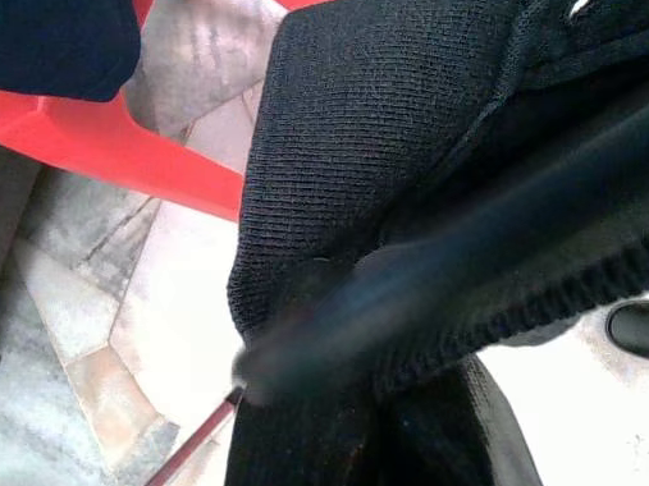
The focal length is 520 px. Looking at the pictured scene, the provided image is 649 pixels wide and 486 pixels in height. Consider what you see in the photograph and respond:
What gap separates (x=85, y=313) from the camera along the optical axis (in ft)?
2.75

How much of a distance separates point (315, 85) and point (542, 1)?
0.139 feet

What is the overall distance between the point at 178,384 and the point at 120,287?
0.592 feet

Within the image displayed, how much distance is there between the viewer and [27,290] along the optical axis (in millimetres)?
875

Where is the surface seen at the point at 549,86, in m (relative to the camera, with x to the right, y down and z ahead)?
(0.041, -0.028, 0.094)

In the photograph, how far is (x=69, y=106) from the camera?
362 millimetres

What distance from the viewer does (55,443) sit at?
0.86m

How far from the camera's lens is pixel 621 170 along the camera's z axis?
7.6 centimetres

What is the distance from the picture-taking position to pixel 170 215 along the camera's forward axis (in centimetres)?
78.6

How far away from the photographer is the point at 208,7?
0.77 metres

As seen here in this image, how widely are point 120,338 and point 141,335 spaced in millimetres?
40

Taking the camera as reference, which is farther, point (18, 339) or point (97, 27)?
point (18, 339)

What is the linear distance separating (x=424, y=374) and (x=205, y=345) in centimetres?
74.0

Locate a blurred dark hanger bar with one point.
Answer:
(480, 237)

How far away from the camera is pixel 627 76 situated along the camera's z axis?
0.09 meters

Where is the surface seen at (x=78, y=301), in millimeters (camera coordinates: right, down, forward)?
(-405, 96, 842)

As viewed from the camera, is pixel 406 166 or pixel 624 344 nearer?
pixel 406 166

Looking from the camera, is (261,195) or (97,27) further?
(97,27)
